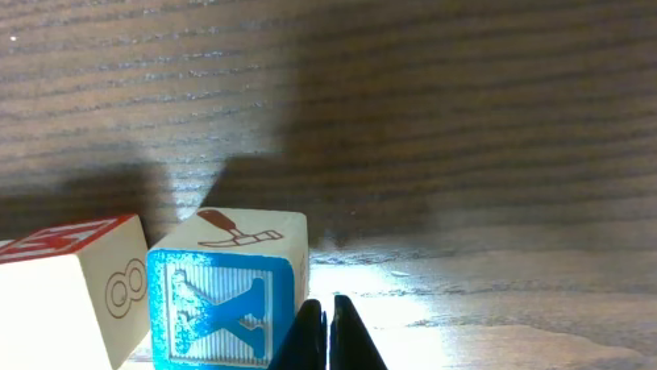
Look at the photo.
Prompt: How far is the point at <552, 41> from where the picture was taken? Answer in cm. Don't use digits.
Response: ten centimetres

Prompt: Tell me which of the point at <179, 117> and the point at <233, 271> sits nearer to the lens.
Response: the point at <233, 271>

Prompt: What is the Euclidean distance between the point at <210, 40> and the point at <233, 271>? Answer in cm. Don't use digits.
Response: six centimetres

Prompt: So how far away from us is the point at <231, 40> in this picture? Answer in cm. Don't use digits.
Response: ten centimetres

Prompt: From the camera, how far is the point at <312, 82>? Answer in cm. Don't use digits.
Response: eleven centimetres

